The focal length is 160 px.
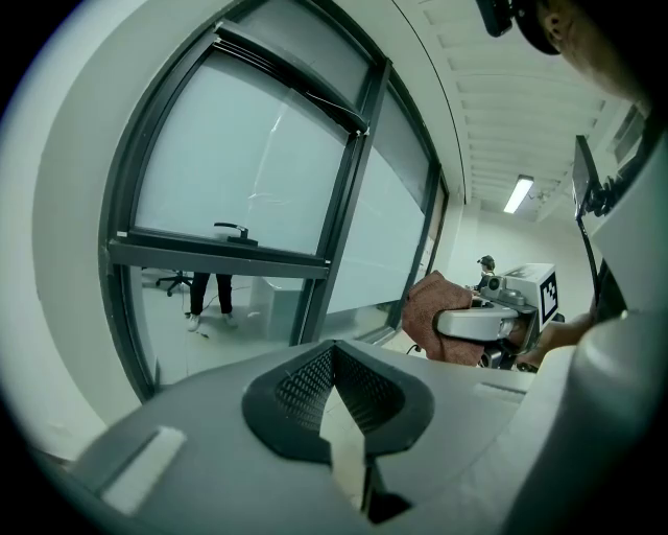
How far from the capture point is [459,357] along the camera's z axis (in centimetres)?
13.4

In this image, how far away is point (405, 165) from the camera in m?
1.308

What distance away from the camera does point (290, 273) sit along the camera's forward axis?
73.1 centimetres

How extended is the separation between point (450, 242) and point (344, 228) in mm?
2767

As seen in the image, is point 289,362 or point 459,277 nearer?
point 289,362

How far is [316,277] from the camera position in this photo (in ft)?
2.791

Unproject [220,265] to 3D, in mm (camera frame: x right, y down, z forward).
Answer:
(-420, 3, 507)

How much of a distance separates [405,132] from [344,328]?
1.953 metres

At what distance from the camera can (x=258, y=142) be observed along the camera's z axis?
499 mm

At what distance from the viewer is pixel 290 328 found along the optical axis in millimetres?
954

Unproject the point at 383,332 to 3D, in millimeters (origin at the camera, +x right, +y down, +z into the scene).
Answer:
(646, 901, 1948)

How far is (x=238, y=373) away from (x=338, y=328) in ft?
4.311

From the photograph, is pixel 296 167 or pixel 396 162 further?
pixel 396 162

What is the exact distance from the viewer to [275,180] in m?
0.601

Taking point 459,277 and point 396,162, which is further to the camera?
point 459,277

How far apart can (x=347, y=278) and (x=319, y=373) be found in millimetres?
1021

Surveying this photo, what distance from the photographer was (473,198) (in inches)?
103.89
